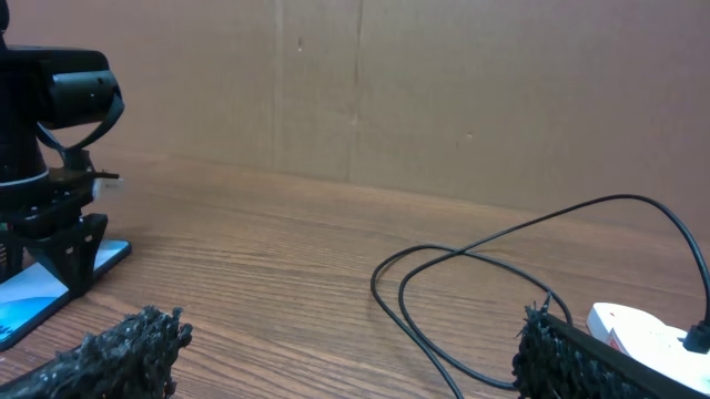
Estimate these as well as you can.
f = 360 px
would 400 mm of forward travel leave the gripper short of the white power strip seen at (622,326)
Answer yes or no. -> no
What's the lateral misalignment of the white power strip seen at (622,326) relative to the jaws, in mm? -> right 234
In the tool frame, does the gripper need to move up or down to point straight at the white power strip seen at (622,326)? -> down
